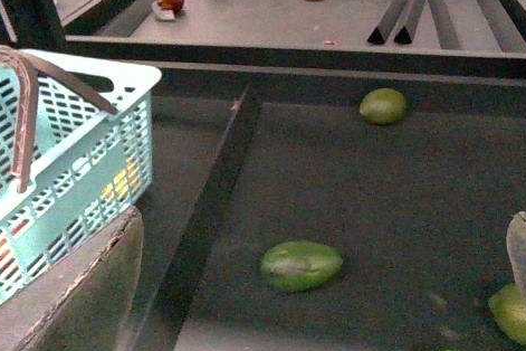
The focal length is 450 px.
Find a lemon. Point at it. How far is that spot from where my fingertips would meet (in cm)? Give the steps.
Where the fingertips would meet: pixel (323, 225), depth: about 10.0 cm
Lemon: pixel (383, 106), depth: about 82.7 cm
Forward = object depth - fingertip depth = 82.7 - 10.0 = 72.7 cm
Right of the fingertips: about 16.8 cm
Down from the fingertips: about -5.8 cm
Total distance = sqrt(forward^2 + right^2 + down^2) = sqrt(72.7^2 + 16.8^2 + (-5.8)^2) = 74.8 cm
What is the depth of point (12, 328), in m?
0.064
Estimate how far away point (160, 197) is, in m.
0.681
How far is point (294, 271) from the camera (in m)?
0.530
